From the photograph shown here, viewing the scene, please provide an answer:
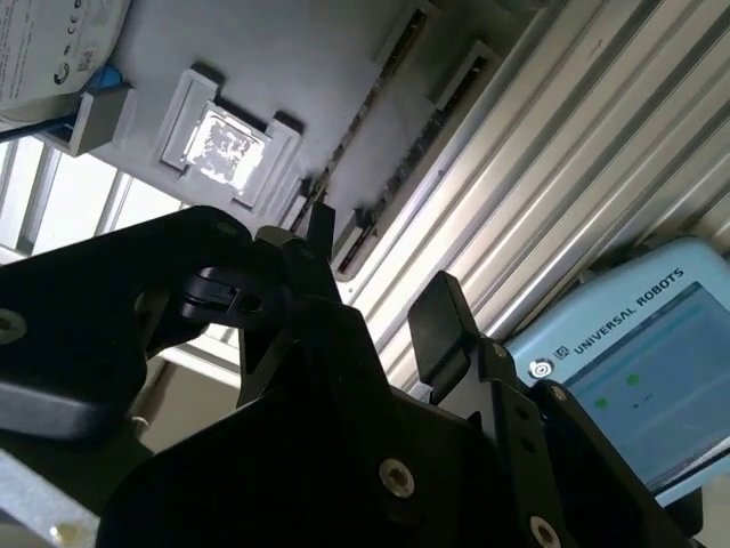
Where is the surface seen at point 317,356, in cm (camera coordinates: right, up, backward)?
(-0.8, -1.5, -8.1)

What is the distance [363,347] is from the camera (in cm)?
8.7

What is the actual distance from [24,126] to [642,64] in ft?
0.996

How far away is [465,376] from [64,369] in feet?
0.277

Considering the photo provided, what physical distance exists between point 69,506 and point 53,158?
266 millimetres

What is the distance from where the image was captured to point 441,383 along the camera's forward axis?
12.3 centimetres

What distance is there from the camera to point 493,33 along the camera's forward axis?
0.741 ft

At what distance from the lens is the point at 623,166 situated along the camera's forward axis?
0.885ft

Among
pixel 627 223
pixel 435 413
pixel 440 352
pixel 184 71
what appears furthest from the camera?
pixel 627 223

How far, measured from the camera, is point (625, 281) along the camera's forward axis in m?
0.272

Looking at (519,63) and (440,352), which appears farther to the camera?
(519,63)

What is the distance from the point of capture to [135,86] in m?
0.232

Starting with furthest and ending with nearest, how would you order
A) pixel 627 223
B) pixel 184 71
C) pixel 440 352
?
pixel 627 223, pixel 184 71, pixel 440 352

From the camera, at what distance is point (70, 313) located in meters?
0.069

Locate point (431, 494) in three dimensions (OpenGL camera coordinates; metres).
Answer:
(0.010, -0.031, -0.063)

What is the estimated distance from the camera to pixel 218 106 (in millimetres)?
231

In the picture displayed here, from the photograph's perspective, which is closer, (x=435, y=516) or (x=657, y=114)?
(x=435, y=516)

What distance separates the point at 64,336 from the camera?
0.065m

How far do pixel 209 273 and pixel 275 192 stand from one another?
0.565ft

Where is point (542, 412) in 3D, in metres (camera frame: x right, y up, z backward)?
(0.042, -0.033, -0.107)

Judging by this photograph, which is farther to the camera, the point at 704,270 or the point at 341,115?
the point at 704,270

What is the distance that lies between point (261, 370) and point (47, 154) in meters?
0.243
